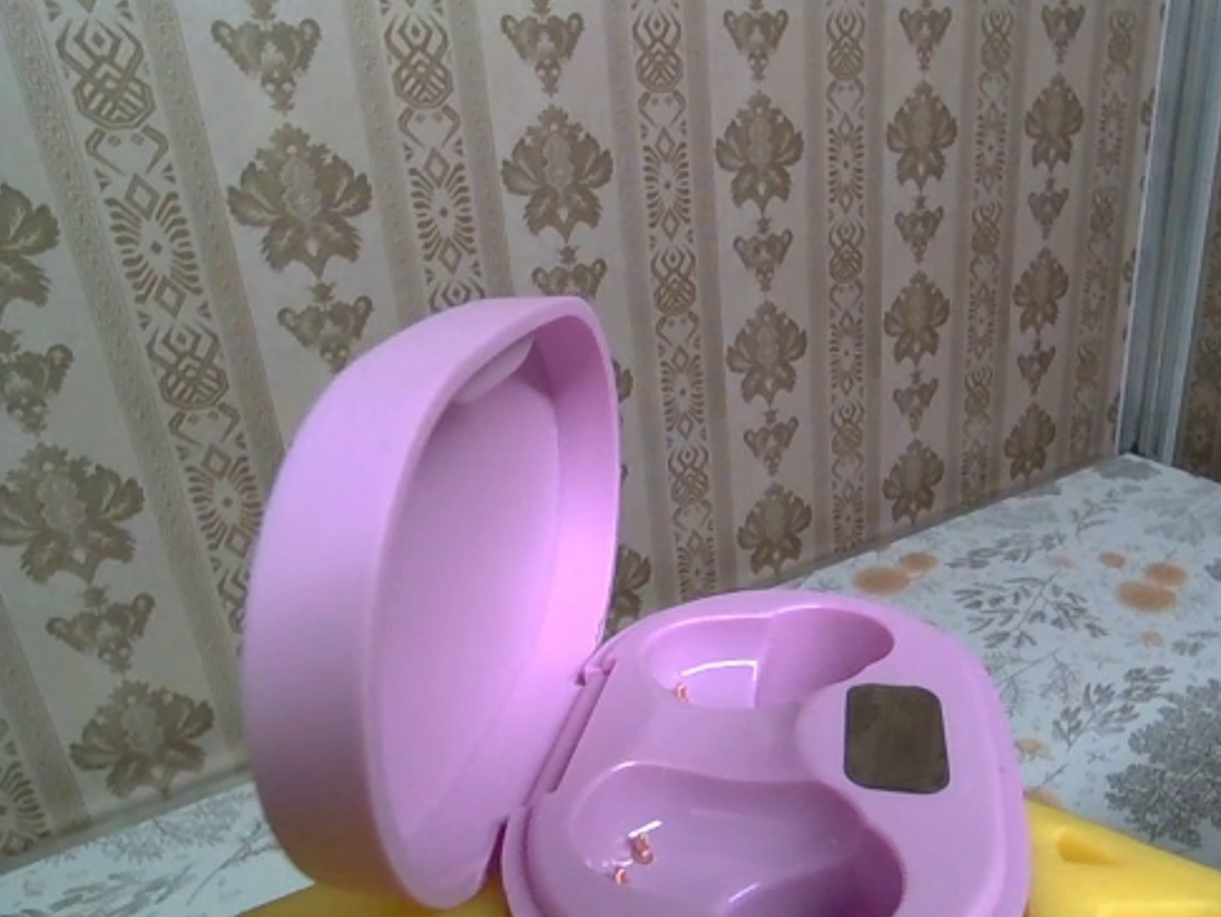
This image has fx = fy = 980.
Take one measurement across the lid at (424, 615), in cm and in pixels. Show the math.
Real size ≈ 4.1 cm
Endpoints: (379, 889), (477, 302)
Size in pixels = √((477 - 379)² + (889 - 302)²) = 595 px
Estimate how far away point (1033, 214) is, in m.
0.79
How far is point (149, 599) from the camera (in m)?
0.52
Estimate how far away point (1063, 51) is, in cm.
75.4
